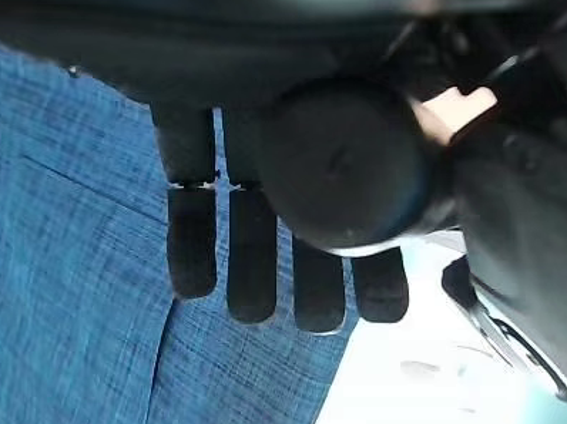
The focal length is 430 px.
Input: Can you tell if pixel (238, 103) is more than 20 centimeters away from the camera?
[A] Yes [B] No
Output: [B] No
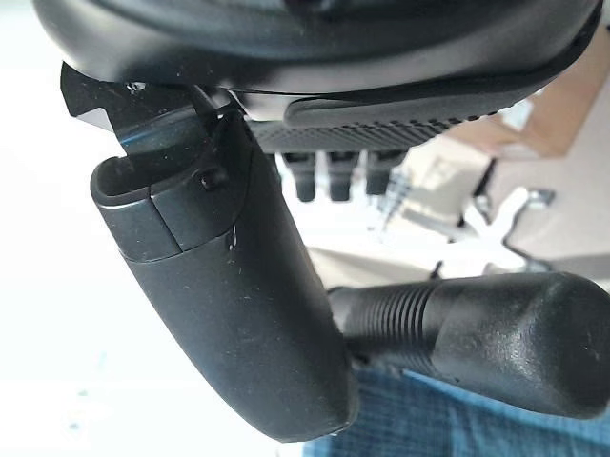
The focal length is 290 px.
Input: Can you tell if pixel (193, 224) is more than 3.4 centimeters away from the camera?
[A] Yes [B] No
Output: [A] Yes
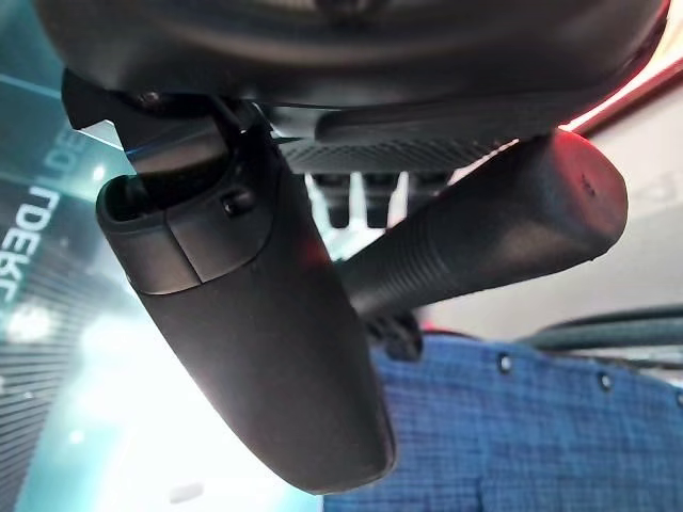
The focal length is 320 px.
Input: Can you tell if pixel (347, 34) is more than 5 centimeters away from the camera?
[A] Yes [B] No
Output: [B] No
